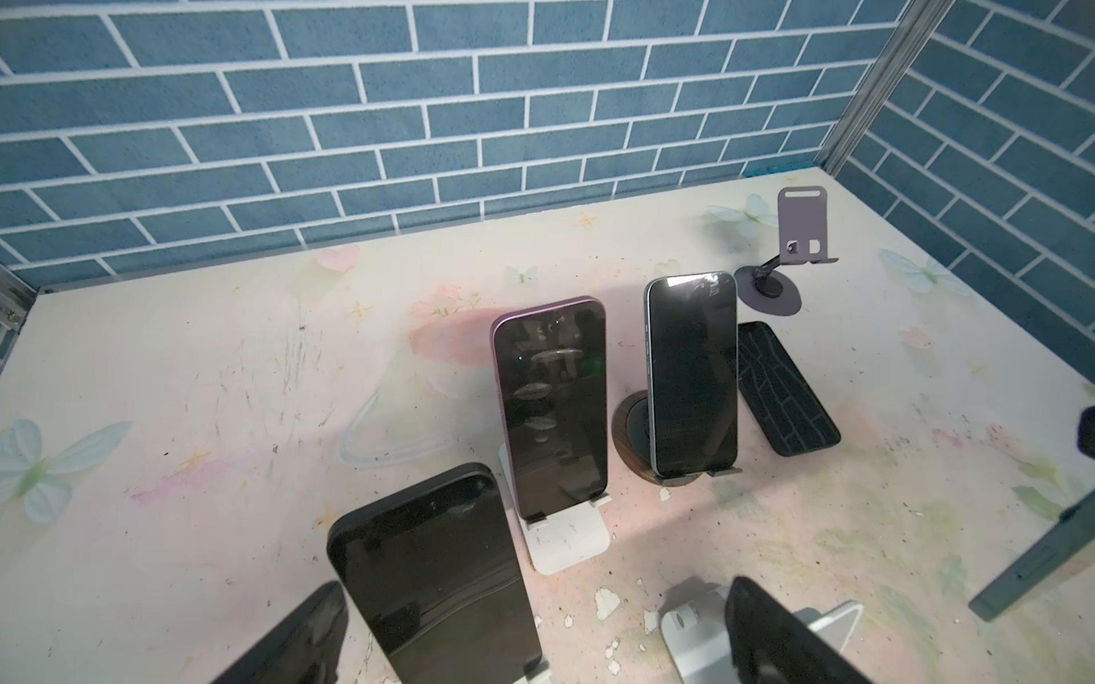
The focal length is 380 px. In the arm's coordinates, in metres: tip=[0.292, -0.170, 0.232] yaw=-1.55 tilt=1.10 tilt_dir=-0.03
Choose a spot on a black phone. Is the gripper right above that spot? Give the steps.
Black phone: at (420, 552)
Spot straight below the gripper: (515, 627)
Offset right in the picture: about -0.045 m
Offset up in the picture: about 0.022 m
Picture right, in the arm's axes = (cos(yaw), sin(yaw)) = (cos(-1.55), sin(-1.55)) = (0.021, -1.000)
Picture up, in the arm's axes = (-sin(yaw), cos(yaw)) = (1.000, 0.021)
Move = offset right * picture right + offset up * picture up = -0.045 * (0.021, -1.000) + 0.022 * (1.000, 0.021) = (0.021, 0.045) m
Goal = tip + move = (0.292, -0.170) + (0.021, 0.045) = (0.313, -0.125) m
Length of the move = sqrt(0.021^2 + 0.045^2) = 0.050 m
Lined up (within 0.02 m)? 0.050 >= 0.02, so no
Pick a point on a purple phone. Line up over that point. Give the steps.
Purple phone: at (545, 340)
Spot straight below the gripper: (515, 627)
Offset right in the picture: about 0.011 m
Offset up in the picture: about 0.127 m
Picture right, in the arm's axes = (cos(yaw), sin(yaw)) = (cos(-1.55), sin(-1.55)) = (0.021, -1.000)
Picture up, in the arm's axes = (-sin(yaw), cos(yaw)) = (1.000, 0.021)
Move = offset right * picture right + offset up * picture up = 0.011 * (0.021, -1.000) + 0.127 * (1.000, 0.021) = (0.127, -0.008) m
Goal = tip + move = (0.292, -0.170) + (0.127, -0.008) = (0.419, -0.178) m
Length of the move = sqrt(0.127^2 + (-0.008)^2) = 0.127 m
Already lined up (within 0.02 m)? 0.127 >= 0.02, so no
